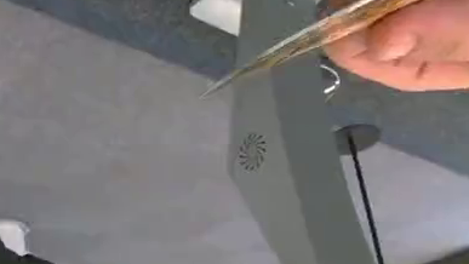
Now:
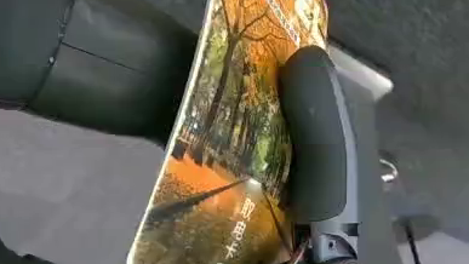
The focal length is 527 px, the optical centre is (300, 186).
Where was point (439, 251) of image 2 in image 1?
[380, 161]
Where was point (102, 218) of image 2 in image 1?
[38, 127]
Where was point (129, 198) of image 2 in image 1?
[65, 104]
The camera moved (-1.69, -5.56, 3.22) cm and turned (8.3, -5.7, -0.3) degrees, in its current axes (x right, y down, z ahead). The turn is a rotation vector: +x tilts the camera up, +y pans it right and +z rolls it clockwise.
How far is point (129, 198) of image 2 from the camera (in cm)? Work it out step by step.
In image 1: (65, 104)
Lens distortion: small
Corrected for the turn = (65, 104) rotated by (-8.3, 5.7, 0.3) degrees = (128, 182)
Parallax in y = 182 - 198 = -16 px
Pixels from centre = 182 - 186 = -4 px
Depth = (focal length · move down - pixels from centre · move ahead) / parallax = (527 · (-5.56) - (-4) · 3.22) / (-16) = (-2930.12 - (-12.88)) / (-16) = -2917.24 / (-16) = 182.3 cm
